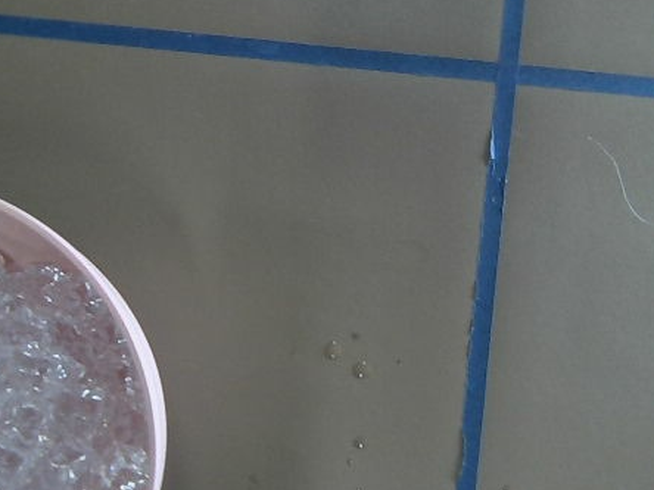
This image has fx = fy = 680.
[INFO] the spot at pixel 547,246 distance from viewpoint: 34 centimeters
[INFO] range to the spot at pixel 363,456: 33 centimeters
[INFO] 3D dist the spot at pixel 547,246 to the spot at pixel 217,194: 17 centimeters
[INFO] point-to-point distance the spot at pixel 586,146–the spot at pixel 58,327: 27 centimeters
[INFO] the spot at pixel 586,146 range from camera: 34 centimeters
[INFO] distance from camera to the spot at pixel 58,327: 31 centimeters
